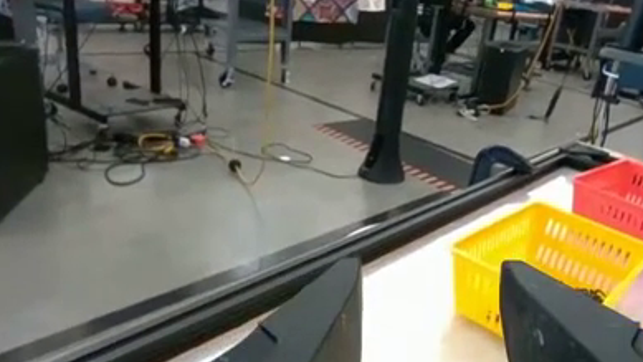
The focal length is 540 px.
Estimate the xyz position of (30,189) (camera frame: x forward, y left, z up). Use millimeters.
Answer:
(2511, 1270, -38)

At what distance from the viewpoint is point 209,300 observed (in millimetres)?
392

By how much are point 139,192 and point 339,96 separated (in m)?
2.254

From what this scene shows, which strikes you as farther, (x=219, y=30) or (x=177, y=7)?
(x=219, y=30)

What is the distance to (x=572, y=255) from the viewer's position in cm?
44.1

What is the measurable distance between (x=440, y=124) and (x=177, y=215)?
2204 mm

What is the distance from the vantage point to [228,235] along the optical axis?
2.286m

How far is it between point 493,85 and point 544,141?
2.980 feet

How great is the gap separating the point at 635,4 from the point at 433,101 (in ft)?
11.611

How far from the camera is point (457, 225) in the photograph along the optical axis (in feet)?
1.798

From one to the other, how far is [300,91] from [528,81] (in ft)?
7.548

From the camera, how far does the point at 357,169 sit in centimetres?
306.6

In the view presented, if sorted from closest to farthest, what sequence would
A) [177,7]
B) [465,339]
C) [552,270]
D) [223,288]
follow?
[465,339]
[223,288]
[552,270]
[177,7]

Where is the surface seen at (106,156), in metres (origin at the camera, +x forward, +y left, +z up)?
(2.942, 1.110, 0.128)

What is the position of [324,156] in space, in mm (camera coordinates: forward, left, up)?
(3216, -29, 146)

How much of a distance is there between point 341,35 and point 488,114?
2.350 meters

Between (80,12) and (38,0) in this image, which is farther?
(80,12)

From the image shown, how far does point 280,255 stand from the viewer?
7.072 ft

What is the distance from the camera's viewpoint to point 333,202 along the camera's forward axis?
8.724 ft

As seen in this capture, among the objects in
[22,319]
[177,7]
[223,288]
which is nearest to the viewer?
[223,288]

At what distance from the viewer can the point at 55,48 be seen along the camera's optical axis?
3510mm

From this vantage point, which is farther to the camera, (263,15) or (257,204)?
(263,15)

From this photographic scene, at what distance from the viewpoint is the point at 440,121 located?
4013mm
